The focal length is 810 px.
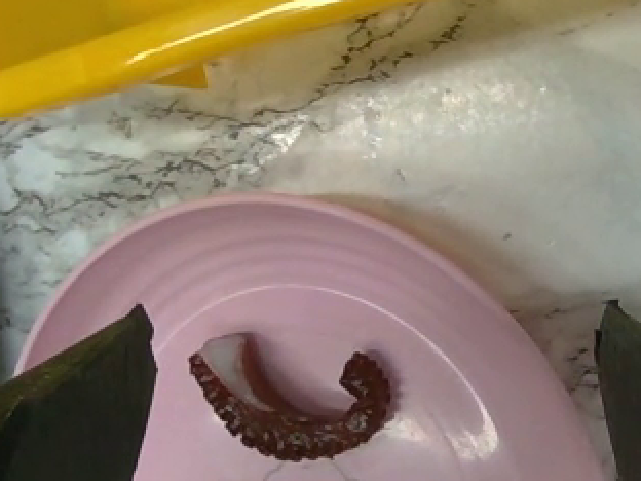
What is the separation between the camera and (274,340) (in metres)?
0.255

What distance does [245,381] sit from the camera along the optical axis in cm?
24.7

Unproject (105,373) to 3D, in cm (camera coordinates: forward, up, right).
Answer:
(13.1, -2.1, -3.3)

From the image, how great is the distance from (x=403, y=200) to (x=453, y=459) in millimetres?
77

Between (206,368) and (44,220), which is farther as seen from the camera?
(44,220)

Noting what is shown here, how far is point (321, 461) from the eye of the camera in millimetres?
253

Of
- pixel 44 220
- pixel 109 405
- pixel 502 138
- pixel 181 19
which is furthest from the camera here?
pixel 44 220

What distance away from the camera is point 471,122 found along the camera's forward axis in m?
0.225

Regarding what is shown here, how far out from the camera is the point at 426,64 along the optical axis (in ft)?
0.753

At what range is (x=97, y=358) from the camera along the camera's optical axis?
128mm

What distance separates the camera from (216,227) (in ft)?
0.796

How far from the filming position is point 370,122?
23.9cm

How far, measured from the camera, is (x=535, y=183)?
21.9 centimetres

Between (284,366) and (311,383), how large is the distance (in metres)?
0.010

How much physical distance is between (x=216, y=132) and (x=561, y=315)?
12.2cm

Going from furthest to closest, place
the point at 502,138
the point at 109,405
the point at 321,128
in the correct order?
the point at 321,128, the point at 502,138, the point at 109,405

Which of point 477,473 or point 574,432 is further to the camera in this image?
point 477,473

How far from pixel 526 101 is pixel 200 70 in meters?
0.097

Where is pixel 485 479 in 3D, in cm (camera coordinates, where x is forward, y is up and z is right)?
(23.1, -6.9, 4.8)

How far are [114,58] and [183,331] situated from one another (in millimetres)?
103

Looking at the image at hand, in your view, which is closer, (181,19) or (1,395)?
(1,395)

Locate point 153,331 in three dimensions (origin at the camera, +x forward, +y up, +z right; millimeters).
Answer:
(271, -30, -54)

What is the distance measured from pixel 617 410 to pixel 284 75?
0.154 meters
